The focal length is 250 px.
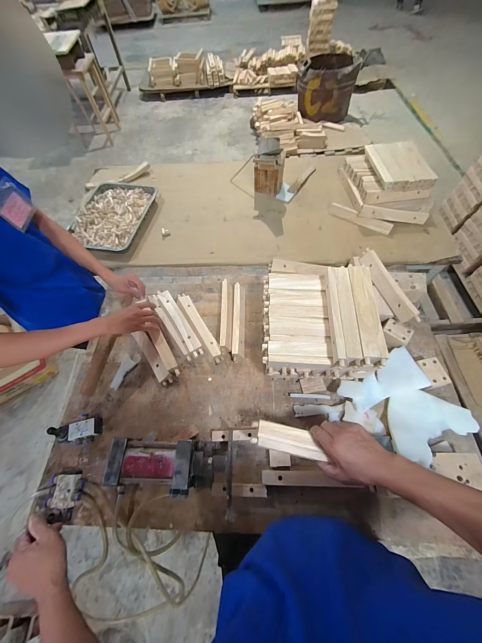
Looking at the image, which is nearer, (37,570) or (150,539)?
(37,570)

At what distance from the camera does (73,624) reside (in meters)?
0.391

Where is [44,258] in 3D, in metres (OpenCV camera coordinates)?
(-0.533, -0.170, 0.659)

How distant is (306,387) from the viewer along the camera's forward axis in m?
0.683

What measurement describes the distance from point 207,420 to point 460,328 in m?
1.645

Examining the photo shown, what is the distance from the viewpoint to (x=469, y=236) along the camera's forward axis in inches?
66.23

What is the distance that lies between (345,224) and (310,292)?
20.51 inches

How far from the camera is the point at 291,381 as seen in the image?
0.703 m

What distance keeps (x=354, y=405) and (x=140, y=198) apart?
1131 millimetres

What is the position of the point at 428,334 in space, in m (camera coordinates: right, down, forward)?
(0.559, 0.038, 0.740)

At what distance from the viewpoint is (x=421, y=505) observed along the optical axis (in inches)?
14.92

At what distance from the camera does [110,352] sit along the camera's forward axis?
0.764 m

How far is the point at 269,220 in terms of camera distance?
3.344 ft

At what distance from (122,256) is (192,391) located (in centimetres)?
60.0

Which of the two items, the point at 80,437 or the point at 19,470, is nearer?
the point at 80,437

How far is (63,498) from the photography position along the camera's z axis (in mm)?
572

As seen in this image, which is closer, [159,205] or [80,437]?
[80,437]

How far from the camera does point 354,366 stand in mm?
551

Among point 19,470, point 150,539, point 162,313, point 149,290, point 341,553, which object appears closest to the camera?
point 341,553

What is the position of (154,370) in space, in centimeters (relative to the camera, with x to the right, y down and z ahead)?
(-25.2, 14.2, 71.0)

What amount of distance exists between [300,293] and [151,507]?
2.077 ft

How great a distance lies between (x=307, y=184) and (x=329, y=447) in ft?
3.592

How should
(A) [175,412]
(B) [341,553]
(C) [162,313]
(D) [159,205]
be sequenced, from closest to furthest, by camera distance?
(B) [341,553], (A) [175,412], (C) [162,313], (D) [159,205]
